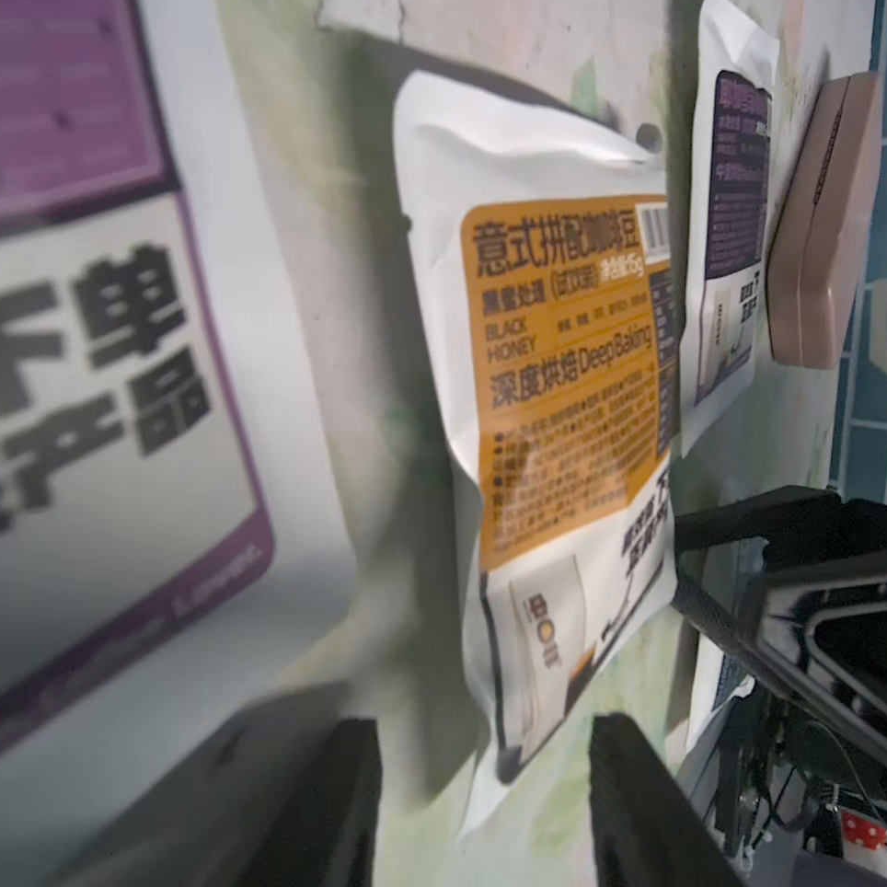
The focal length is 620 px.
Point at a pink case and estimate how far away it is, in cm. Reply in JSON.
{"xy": [824, 225], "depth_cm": 28.5}
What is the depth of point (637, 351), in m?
0.135
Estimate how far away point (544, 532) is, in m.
0.112
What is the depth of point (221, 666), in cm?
7.4
